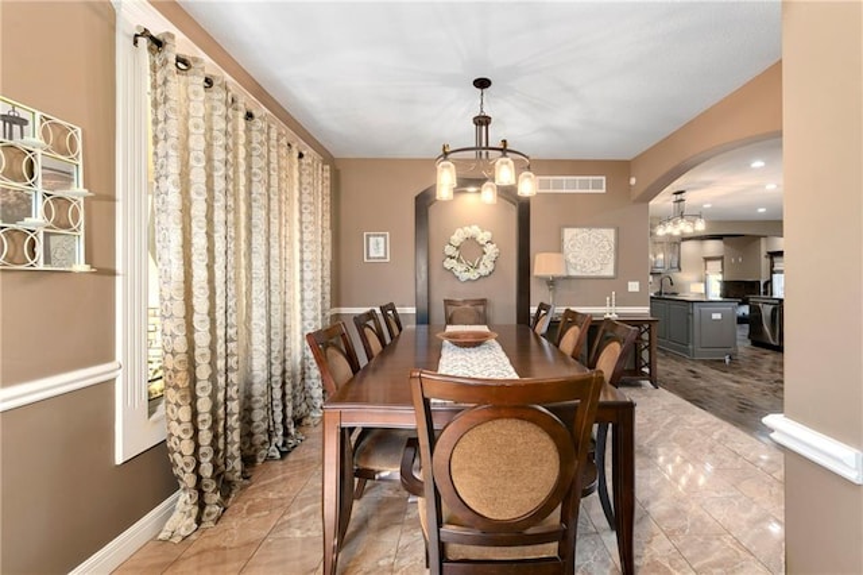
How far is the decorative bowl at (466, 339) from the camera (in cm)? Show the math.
Edge pixels: (438, 335), (495, 335)
Physical size ≈ 37.7 cm
Size in pixels = 495 - 438 = 57 px
Focal length ≈ 390 px
Depth = focal length * physical size / size in pixels = 390 * 37.7 / 57 = 257.9 cm
